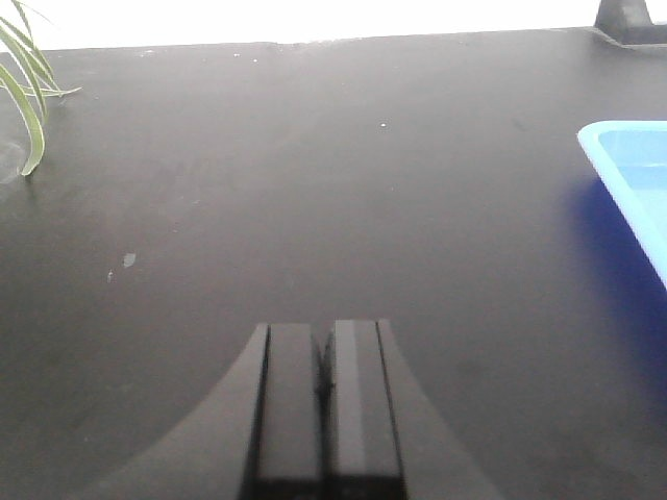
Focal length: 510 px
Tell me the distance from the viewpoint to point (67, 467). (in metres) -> Point (67, 467) sits about 0.239 metres away.
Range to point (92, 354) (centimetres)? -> Looks like 29.2 centimetres.
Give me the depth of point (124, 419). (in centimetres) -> It's about 25.8 centimetres away.
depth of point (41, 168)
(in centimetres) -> 47.3 centimetres, roughly.
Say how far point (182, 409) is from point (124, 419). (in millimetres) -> 29 millimetres or so.
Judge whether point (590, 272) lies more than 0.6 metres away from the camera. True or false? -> False
